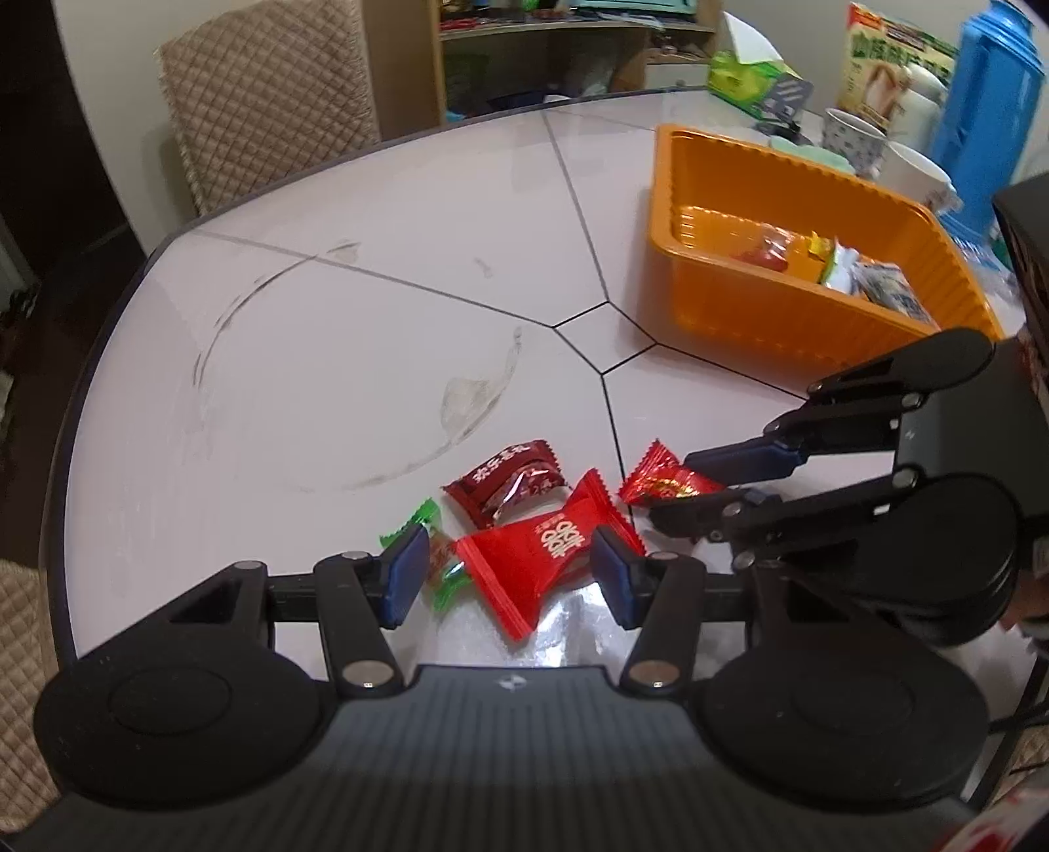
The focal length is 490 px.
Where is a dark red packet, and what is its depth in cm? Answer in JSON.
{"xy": [522, 471], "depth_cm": 21.4}
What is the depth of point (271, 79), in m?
0.73
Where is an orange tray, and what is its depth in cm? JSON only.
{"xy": [715, 187], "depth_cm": 35.6}
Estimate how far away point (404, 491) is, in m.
0.23
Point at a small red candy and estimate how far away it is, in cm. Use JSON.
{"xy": [515, 563], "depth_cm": 18.1}
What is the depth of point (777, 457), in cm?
17.0
